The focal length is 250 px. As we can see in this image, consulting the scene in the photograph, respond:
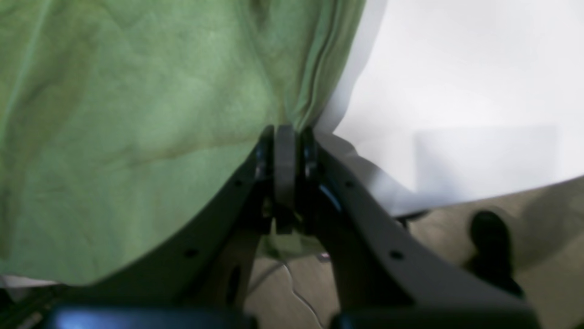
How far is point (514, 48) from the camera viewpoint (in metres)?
0.085

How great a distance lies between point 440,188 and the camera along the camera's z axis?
0.109 metres

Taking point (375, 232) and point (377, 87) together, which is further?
point (377, 87)

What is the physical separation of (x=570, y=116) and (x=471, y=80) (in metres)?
0.034

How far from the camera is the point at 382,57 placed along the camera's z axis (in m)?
0.100

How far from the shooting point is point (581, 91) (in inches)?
3.20

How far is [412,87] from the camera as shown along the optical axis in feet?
0.325

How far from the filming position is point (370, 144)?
4.43 inches

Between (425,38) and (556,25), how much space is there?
0.126 feet

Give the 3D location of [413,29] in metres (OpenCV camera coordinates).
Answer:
(0.045, -0.051, 0.094)

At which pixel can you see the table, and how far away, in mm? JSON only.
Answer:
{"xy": [456, 91], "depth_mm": 94}

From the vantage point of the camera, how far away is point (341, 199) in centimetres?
7.5

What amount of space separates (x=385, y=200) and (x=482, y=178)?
1.55 inches

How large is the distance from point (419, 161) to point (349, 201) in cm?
5.2

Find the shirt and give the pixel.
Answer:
[136,114]

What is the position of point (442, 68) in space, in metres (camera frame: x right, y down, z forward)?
(0.057, -0.036, 0.094)

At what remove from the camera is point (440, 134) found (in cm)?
10.1

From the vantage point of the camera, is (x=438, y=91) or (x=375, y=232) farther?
(x=438, y=91)
